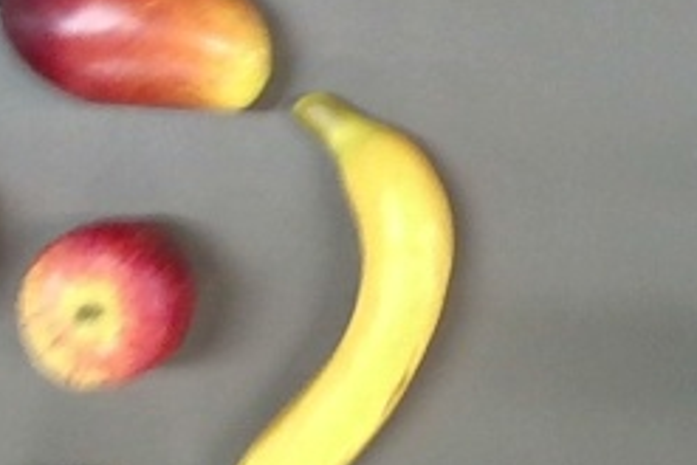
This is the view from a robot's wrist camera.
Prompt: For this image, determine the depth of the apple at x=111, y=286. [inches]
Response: About 17.5 in from the camera.

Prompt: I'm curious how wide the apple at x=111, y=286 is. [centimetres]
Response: The apple at x=111, y=286: about 7.6 cm.

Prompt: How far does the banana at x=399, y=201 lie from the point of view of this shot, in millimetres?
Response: That's 450 mm.

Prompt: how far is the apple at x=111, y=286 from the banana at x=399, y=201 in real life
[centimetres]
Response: Looks like 12.2 cm.

